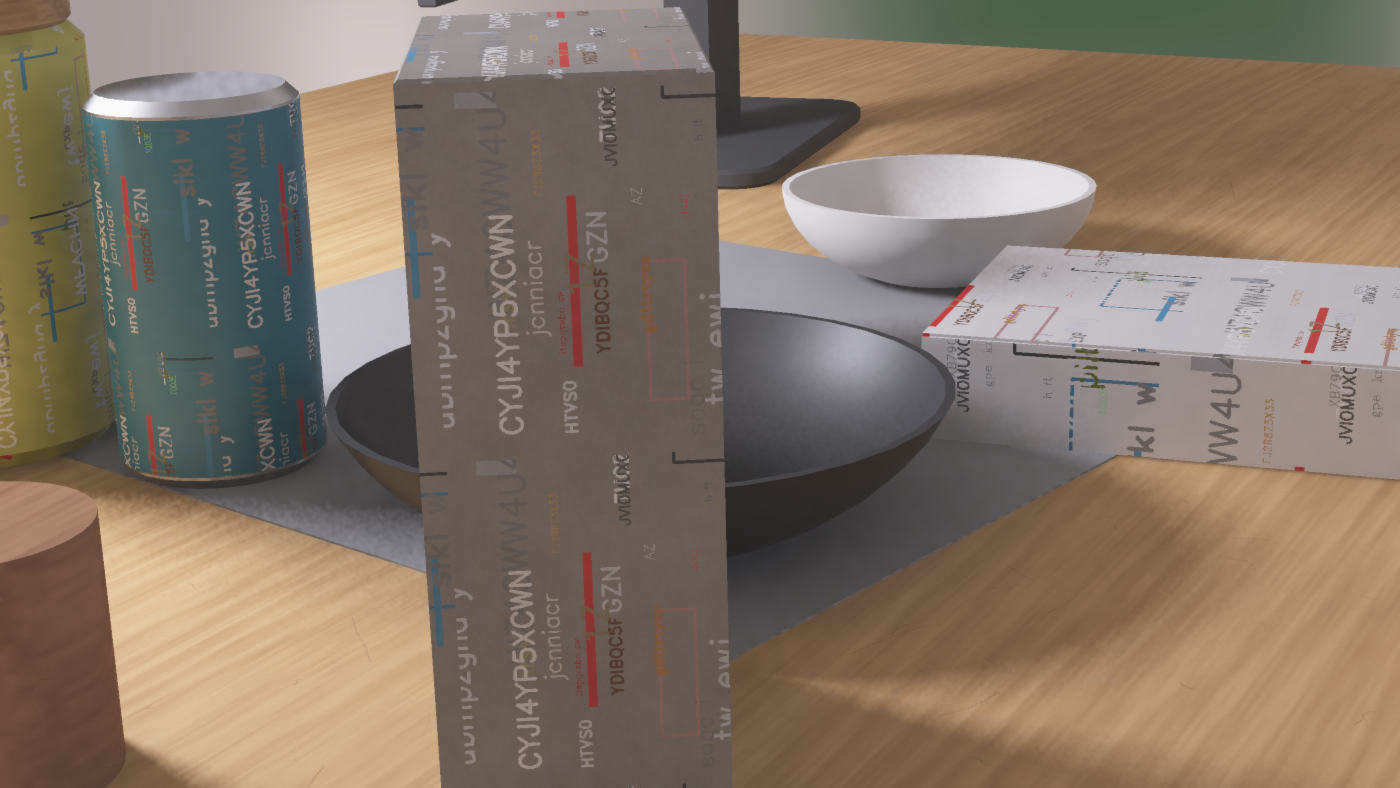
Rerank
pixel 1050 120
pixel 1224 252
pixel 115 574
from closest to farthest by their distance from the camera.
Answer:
pixel 115 574 < pixel 1224 252 < pixel 1050 120

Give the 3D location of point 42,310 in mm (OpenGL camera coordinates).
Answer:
(-210, 27, -692)

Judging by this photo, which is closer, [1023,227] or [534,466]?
[534,466]

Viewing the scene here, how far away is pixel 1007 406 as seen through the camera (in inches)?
27.34

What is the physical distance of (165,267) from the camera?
0.65 meters

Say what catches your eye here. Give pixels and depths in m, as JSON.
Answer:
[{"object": "bowl", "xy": [935, 194], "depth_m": 0.966}, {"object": "can", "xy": [207, 276], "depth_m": 0.655}]

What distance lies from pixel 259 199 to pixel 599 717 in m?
0.27

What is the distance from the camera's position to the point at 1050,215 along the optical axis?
859 millimetres

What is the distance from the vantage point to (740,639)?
1.825 feet

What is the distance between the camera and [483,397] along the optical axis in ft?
1.38

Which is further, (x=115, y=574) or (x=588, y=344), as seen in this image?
(x=115, y=574)

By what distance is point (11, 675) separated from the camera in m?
0.46

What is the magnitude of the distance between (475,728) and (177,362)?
10.23 inches

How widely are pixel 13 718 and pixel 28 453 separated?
0.25 metres

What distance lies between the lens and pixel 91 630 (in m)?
0.48

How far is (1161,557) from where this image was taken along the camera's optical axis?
0.60m

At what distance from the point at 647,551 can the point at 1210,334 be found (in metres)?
0.31

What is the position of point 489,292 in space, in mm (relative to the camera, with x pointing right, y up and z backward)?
(-40, 19, -415)
